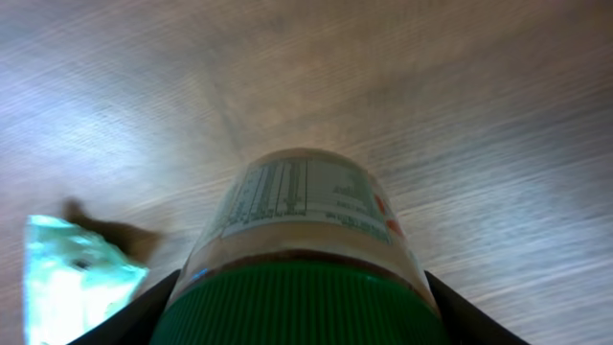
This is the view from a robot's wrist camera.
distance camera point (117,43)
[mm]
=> 176mm or so.
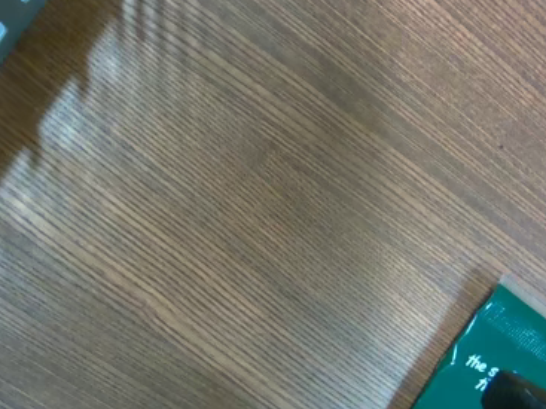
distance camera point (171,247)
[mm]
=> 218mm or so.
